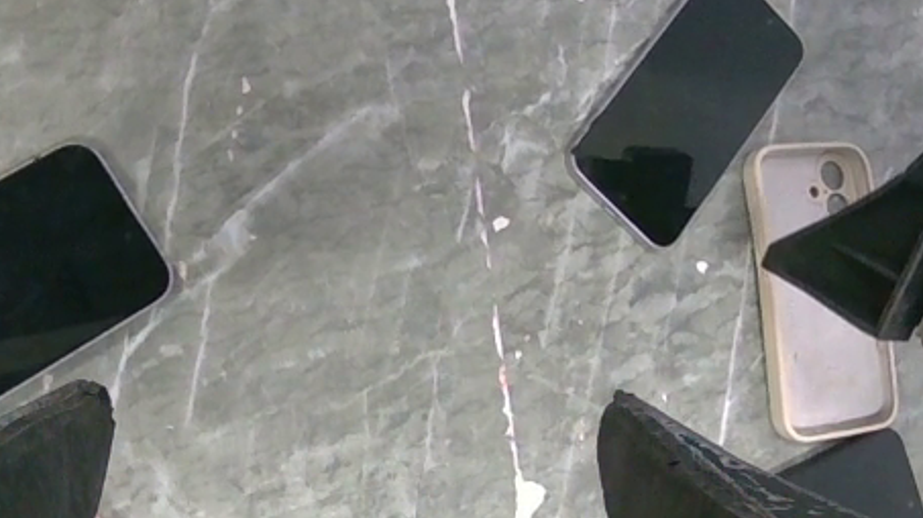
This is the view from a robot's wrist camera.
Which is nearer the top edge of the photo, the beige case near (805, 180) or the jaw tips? the beige case near (805, 180)
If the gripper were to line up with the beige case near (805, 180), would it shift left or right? right
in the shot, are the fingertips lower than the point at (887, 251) yes
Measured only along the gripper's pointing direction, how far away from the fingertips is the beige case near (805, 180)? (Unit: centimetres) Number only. 26.4
